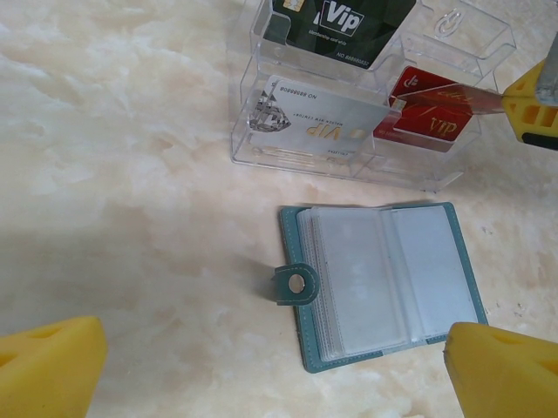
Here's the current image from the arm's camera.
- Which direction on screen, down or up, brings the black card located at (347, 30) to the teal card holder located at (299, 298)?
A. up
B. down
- B
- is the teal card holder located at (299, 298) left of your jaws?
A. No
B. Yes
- A
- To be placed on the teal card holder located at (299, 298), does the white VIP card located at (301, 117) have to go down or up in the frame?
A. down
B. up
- A
